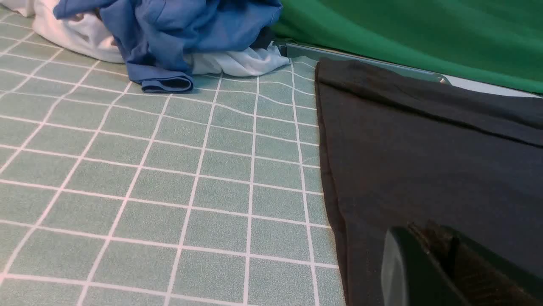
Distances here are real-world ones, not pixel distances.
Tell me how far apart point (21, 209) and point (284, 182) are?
213 mm

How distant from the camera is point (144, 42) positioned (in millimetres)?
457

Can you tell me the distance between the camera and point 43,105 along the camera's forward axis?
15.60 inches

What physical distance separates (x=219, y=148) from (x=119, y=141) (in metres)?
0.096

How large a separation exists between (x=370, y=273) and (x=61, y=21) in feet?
1.473

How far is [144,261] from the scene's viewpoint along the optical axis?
0.886 ft

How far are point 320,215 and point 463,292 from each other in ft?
0.799

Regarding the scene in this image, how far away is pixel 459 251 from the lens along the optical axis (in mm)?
99

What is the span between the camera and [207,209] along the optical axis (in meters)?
0.320

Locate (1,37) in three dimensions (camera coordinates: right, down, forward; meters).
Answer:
(-0.361, -0.161, 0.510)

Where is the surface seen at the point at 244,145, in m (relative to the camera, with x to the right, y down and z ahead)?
(-0.029, -0.013, 0.402)

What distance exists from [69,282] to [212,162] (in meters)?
0.161

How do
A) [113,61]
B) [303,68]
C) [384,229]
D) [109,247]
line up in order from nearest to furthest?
[109,247]
[384,229]
[113,61]
[303,68]

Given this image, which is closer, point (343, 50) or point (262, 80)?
point (262, 80)

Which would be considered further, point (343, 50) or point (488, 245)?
point (343, 50)

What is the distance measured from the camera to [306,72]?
23.11 inches

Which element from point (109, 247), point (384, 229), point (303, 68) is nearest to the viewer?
point (109, 247)

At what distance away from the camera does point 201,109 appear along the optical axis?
44.8 cm

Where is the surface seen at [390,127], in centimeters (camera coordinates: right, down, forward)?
(14.6, -3.7, 47.8)

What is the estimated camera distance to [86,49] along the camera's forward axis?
0.480 m

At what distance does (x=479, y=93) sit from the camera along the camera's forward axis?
58.7cm

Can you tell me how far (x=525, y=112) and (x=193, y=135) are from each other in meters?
0.482

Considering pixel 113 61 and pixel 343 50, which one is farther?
pixel 343 50
